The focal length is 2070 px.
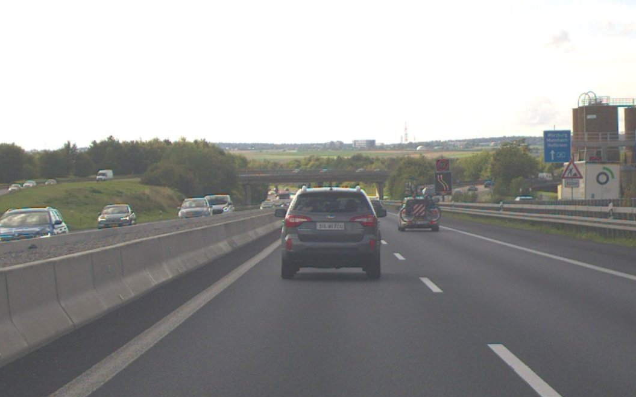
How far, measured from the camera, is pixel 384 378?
56.9 feet

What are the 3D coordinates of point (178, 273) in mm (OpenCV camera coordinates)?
(-2365, 1262, 34967)

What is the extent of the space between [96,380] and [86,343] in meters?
4.23

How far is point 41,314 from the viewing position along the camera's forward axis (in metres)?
20.9

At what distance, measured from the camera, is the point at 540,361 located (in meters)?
19.0

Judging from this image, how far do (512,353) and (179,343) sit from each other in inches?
145

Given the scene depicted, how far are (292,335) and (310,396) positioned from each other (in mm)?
6940

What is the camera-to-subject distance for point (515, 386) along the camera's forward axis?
16.7 meters

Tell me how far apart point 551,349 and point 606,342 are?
109 cm

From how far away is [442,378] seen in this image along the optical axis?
1728cm

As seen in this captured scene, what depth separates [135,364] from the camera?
61.3 ft

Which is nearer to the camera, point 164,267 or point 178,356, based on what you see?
point 178,356

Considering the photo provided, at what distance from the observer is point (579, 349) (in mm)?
20466

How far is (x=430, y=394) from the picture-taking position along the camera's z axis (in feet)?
52.7

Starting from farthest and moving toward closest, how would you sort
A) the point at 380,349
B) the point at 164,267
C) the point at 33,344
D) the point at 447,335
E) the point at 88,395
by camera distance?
the point at 164,267 → the point at 447,335 → the point at 380,349 → the point at 33,344 → the point at 88,395

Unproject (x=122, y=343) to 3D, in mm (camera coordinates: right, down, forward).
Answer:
(-2027, 1494, 21398)

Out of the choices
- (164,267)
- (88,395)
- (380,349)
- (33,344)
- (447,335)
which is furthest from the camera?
(164,267)

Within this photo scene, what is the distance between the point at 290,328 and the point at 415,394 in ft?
26.5

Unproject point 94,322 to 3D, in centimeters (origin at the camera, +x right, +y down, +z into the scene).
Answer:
(-255, 141, 2366)

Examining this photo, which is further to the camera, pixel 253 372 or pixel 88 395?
pixel 253 372

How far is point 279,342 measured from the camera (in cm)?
2162

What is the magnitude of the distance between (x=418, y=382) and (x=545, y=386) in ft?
3.47

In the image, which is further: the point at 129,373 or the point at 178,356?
the point at 178,356
